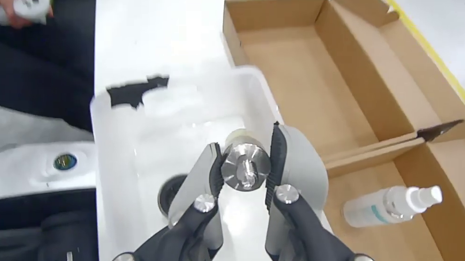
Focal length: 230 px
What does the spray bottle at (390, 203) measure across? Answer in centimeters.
4.0 centimeters
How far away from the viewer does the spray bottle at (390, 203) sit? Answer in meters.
0.236 meters
